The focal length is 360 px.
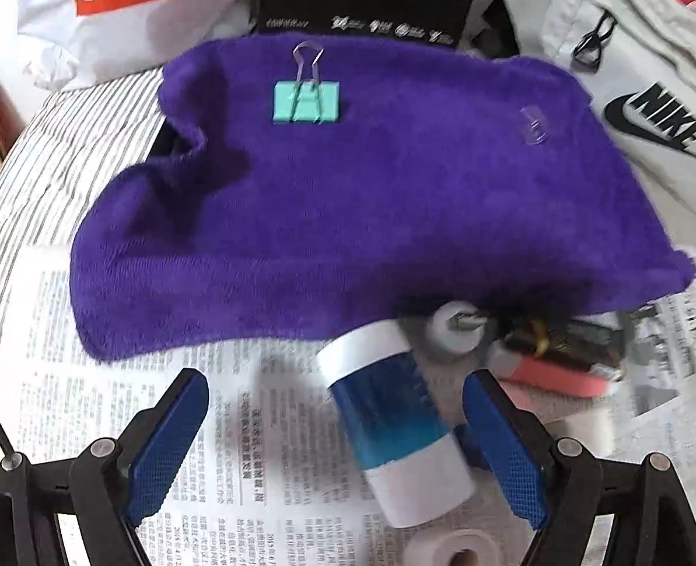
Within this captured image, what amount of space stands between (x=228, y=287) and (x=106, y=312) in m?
0.06

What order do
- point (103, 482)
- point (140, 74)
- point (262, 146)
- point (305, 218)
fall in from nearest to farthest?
1. point (103, 482)
2. point (305, 218)
3. point (262, 146)
4. point (140, 74)

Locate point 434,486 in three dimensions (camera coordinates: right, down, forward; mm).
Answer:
(30, 69, 106)

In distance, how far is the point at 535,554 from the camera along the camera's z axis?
0.04m

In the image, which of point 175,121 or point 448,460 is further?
point 175,121

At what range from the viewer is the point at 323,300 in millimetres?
139

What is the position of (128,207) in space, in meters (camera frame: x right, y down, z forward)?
(-0.098, -0.033, 0.136)

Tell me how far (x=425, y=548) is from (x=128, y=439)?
0.11 m

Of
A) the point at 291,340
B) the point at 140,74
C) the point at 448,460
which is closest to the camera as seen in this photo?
the point at 448,460

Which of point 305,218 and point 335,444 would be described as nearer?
point 335,444

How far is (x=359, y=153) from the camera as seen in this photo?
0.21 metres

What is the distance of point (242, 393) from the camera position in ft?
0.47

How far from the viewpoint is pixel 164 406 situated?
0.277ft

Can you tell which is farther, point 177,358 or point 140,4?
point 140,4

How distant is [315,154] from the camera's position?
0.677 ft

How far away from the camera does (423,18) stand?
27.9 centimetres

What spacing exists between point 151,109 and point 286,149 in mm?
129

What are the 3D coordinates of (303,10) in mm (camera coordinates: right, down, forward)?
(-40, -261, 269)

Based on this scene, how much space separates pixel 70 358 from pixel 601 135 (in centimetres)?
40.1

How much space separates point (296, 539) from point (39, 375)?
14.8cm

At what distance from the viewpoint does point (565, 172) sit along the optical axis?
234 mm

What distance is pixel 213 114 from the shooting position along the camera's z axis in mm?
203

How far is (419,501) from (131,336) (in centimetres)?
13.6
